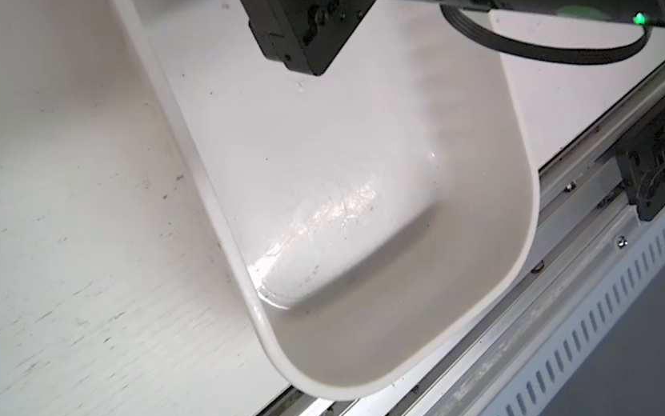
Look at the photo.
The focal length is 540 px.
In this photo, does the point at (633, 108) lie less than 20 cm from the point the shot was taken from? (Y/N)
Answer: N.
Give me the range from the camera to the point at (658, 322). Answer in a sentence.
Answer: The distance between the lens and the point at (658, 322) is 44.6 cm.
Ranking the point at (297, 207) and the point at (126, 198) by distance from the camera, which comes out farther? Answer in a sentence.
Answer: As for the point at (297, 207) and the point at (126, 198), the farther away is the point at (297, 207).
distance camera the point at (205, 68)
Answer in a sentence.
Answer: The point at (205, 68) appears at a camera distance of 25.2 cm.
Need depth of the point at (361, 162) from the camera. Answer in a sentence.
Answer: The camera depth at the point at (361, 162) is 29.5 cm.
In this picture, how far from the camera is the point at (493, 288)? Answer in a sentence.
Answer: The range from the camera to the point at (493, 288) is 27.9 cm.
